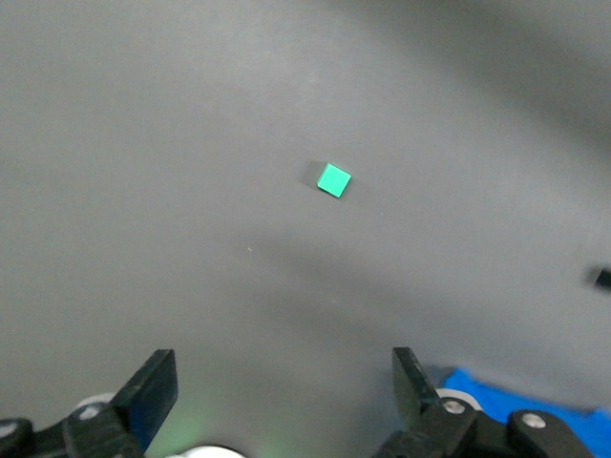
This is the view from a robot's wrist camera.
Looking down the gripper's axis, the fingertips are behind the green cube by 14.6 inches.
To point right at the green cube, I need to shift 1.8 inches right and 4.1 inches up.
